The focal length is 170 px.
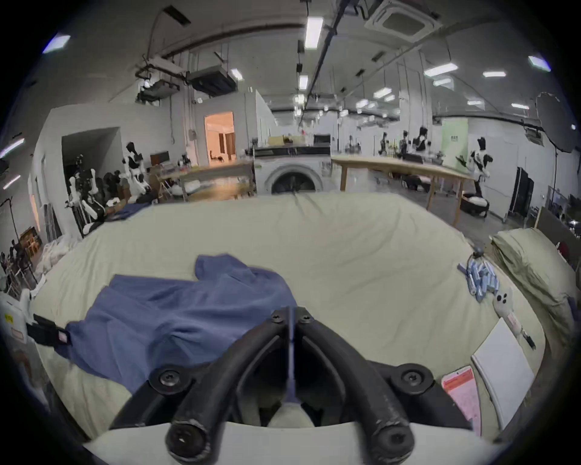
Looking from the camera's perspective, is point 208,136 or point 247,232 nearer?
point 247,232

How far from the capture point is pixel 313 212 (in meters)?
0.656

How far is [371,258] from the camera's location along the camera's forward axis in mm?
386

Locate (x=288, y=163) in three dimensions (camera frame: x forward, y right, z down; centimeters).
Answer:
(121.1, -1.7, -51.1)

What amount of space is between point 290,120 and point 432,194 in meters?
6.854

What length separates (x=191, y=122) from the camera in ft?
15.106

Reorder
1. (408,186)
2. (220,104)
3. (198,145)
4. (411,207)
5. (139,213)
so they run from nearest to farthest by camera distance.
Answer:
(411,207), (139,213), (408,186), (220,104), (198,145)

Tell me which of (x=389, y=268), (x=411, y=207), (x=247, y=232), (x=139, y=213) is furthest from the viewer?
(x=139, y=213)

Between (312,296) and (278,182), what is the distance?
3.731ft

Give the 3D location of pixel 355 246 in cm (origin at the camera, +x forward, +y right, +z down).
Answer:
(43.3, 17.2, 3.8)

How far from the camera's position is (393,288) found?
0.967 feet

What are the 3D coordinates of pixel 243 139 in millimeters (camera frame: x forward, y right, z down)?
(5374, -1672, -3281)

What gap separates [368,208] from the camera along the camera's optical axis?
2.239 ft

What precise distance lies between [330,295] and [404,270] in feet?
0.643

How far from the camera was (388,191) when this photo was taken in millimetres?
3186

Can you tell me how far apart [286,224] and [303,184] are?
33.20 inches

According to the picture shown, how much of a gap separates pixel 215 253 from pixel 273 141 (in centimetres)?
727.7

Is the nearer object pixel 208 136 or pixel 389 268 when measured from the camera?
pixel 389 268

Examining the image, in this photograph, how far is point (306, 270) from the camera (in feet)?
1.198

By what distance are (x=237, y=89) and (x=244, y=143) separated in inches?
84.31

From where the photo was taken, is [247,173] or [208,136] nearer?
[247,173]

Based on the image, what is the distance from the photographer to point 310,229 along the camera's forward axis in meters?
0.531

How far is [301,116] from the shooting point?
6502mm
